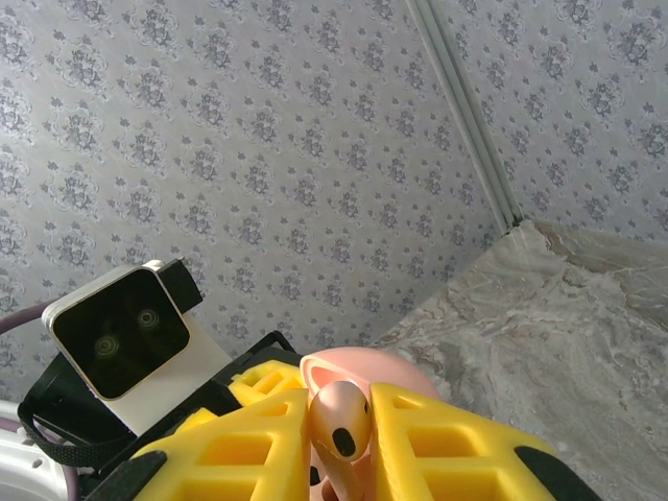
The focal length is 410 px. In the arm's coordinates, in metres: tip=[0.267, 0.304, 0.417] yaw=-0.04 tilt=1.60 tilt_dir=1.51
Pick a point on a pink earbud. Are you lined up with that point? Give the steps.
Pink earbud: at (336, 412)
Going straight down, the gripper lands at: (339, 405)
Offset right in the image: about 0.002 m
Offset up in the image: about -0.009 m
Image right, in the arm's axes = (cos(yaw), sin(yaw)) = (cos(-0.04), sin(-0.04)) = (0.999, -0.040)
Image up, in the arm's axes = (-sin(yaw), cos(yaw)) = (0.040, 0.999)
Move = offset right * image right + offset up * image up = 0.002 * (0.999, -0.040) + (-0.009) * (0.040, 0.999) = (0.002, -0.009) m
New position = tip + move = (0.267, 0.304) + (0.002, -0.009) = (0.269, 0.295) m
Length of the move = sqrt(0.002^2 + (-0.009)^2) = 0.009 m
Lined up (within 0.02 m)? 0.009 < 0.02, so yes
